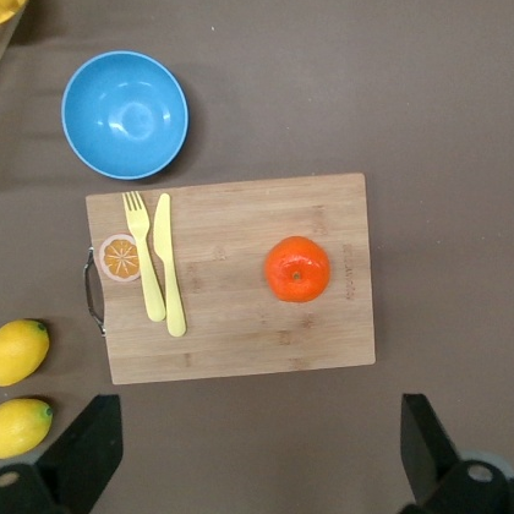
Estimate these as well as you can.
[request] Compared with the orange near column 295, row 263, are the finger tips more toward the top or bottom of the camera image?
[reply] Bottom.
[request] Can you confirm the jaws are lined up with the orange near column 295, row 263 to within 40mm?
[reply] Yes.
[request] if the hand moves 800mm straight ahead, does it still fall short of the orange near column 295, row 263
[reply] No.
